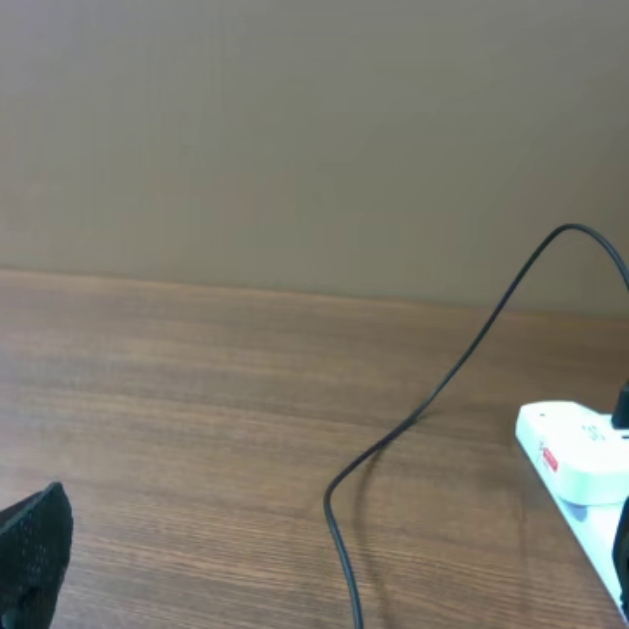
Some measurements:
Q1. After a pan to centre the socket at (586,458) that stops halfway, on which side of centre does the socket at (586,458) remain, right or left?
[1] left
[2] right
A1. [2] right

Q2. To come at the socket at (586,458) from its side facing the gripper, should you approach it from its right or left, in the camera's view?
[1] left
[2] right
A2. [1] left

